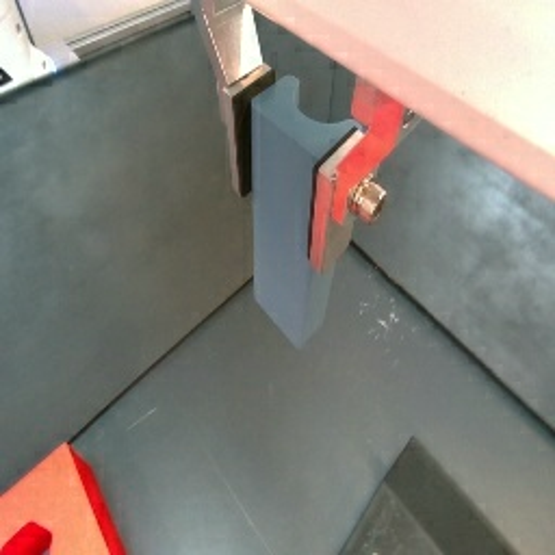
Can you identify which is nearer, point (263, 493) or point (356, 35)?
point (356, 35)

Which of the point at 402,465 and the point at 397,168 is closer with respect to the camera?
the point at 402,465

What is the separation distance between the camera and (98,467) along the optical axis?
296mm

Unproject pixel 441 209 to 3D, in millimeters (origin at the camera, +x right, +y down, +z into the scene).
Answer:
(190, -57, 375)

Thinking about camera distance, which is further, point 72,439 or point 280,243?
point 72,439

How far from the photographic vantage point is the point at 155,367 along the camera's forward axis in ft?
1.124

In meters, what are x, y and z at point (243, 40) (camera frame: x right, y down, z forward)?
(-0.010, -0.065, 0.123)

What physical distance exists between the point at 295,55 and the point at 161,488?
38.2 cm

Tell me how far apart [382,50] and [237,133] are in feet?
0.236

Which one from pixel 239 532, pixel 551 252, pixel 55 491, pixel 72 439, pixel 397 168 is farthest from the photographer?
pixel 397 168

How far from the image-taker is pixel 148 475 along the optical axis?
295mm

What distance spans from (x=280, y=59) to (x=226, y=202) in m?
0.148

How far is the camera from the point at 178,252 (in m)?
0.344

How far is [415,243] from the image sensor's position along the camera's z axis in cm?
38.6

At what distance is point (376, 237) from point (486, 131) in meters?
0.354

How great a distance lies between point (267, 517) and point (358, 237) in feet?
0.844

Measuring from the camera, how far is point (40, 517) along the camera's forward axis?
0.233 metres

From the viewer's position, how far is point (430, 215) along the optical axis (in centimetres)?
37.9

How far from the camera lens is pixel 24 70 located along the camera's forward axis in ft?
1.291

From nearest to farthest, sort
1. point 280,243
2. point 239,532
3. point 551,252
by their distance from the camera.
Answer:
point 280,243 → point 239,532 → point 551,252

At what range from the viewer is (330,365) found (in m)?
0.353

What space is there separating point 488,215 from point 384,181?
113 mm

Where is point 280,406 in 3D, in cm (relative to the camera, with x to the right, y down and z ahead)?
(0.9, 9.4, 32.9)
